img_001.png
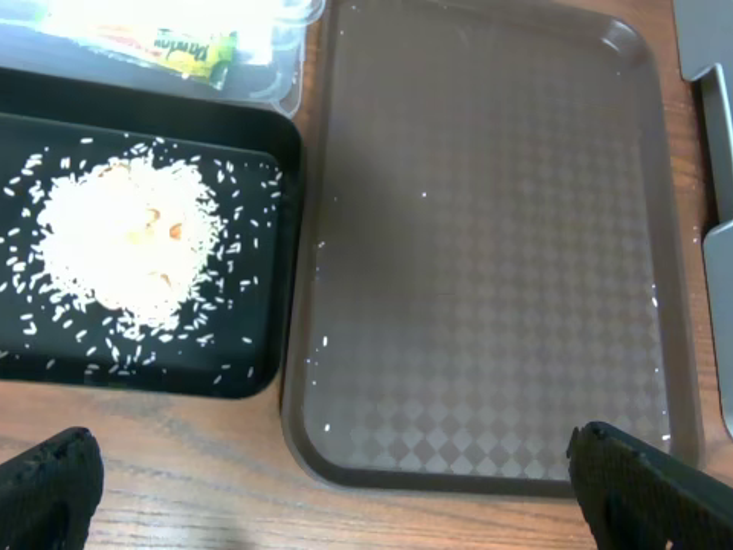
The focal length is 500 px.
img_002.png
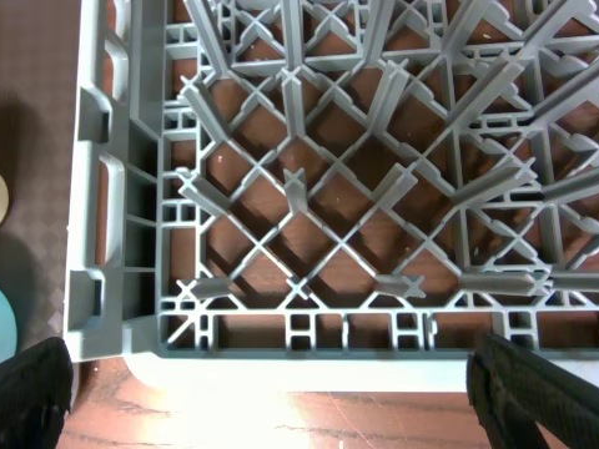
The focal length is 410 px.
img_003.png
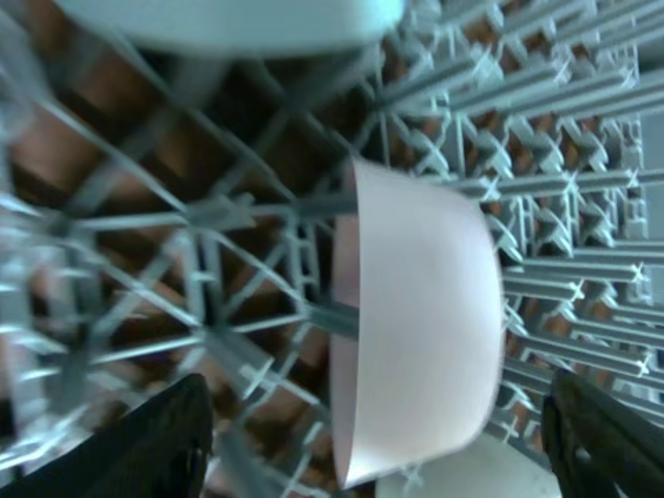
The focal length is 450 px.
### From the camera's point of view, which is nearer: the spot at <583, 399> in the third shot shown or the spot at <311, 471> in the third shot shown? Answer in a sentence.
Of the spot at <583, 399> in the third shot shown and the spot at <311, 471> in the third shot shown, the one in front from the camera's view is the spot at <583, 399> in the third shot shown.

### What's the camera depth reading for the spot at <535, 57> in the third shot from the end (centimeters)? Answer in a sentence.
Measured from the camera, the spot at <535, 57> in the third shot from the end is 44.0 centimeters away.

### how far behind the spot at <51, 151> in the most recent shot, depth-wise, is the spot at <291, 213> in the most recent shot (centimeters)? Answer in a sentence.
Seen from the camera, the spot at <291, 213> in the most recent shot lies further off than the spot at <51, 151> in the most recent shot by about 4.2 centimeters.

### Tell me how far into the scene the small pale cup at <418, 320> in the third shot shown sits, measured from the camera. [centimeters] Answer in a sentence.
The small pale cup at <418, 320> in the third shot shown appears at a camera distance of 12.9 centimeters.

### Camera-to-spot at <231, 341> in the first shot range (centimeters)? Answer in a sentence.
The camera sees the spot at <231, 341> in the first shot at a depth of 31.6 centimeters.

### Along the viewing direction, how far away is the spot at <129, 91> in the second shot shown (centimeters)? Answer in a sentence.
The camera's distance to the spot at <129, 91> in the second shot shown comes out to 24.1 centimeters.

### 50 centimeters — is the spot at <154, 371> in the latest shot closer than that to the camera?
Yes.

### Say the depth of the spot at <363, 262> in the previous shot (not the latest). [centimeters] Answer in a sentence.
The photo places the spot at <363, 262> in the previous shot (not the latest) at a depth of 27.1 centimeters.

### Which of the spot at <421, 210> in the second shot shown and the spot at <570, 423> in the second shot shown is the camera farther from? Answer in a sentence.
For the spot at <421, 210> in the second shot shown versus the spot at <570, 423> in the second shot shown, the deeper object is the spot at <421, 210> in the second shot shown.

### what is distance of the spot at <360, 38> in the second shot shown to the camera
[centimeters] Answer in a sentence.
Looking through the camera, the spot at <360, 38> in the second shot shown is about 28.9 centimeters away.

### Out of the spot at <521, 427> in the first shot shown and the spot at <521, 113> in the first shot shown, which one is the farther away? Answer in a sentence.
Comparing the spot at <521, 113> in the first shot shown and the spot at <521, 427> in the first shot shown, the more distant object is the spot at <521, 113> in the first shot shown.

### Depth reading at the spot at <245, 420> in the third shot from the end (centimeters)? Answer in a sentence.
The depth of the spot at <245, 420> in the third shot from the end is 30.8 centimeters.

